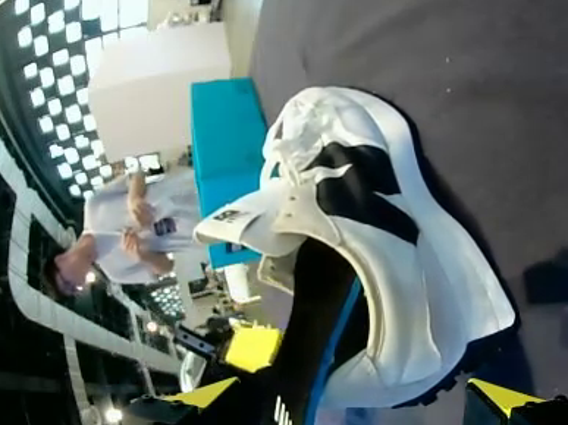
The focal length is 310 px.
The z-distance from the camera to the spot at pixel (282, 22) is 45 cm.
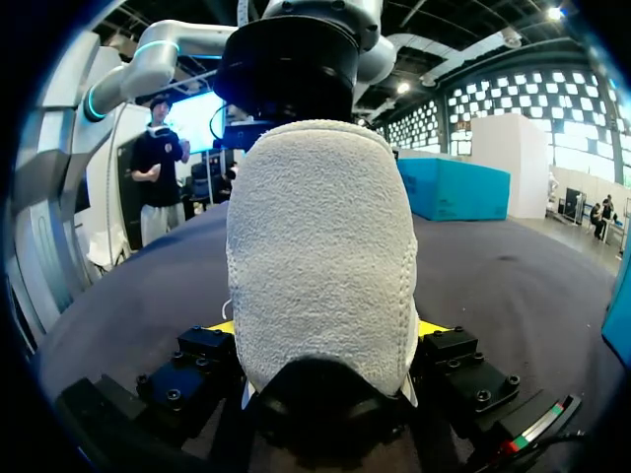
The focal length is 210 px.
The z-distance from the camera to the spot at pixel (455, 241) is 30 cm.
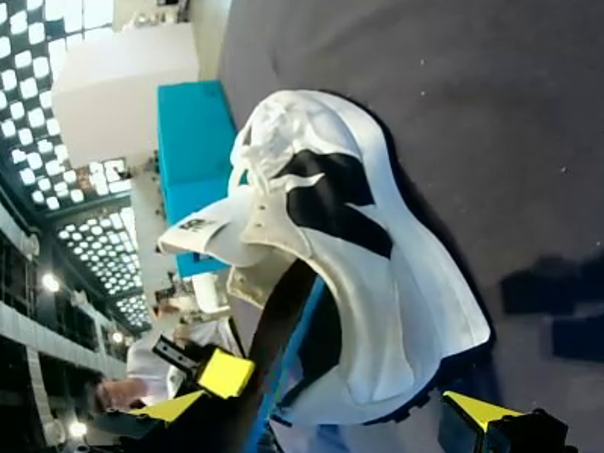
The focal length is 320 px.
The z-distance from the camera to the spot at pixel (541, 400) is 12 cm.
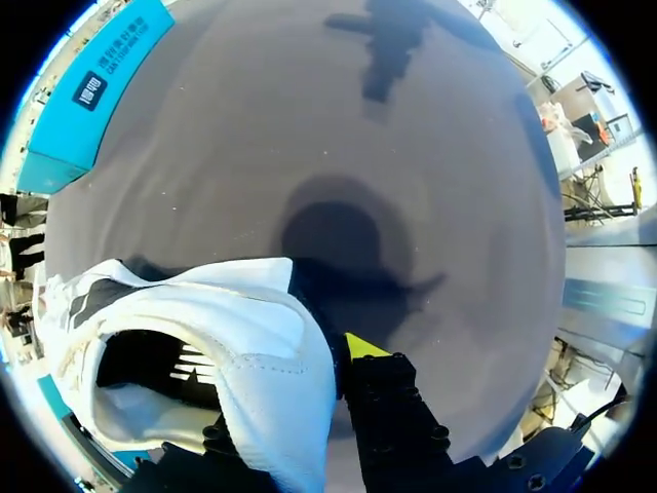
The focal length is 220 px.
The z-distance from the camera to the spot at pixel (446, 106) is 15 cm.
